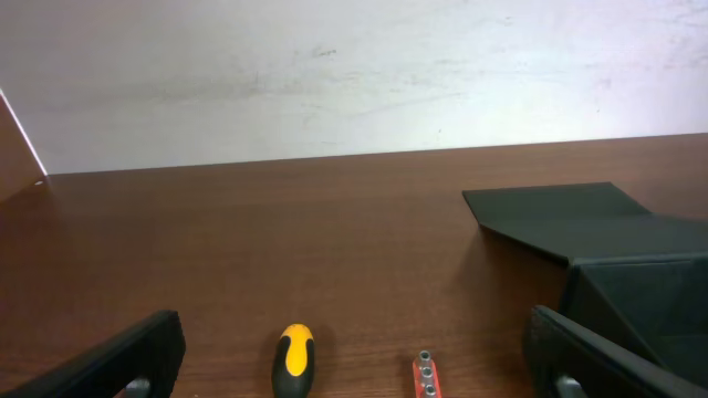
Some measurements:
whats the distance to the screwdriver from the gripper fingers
About 17 cm.
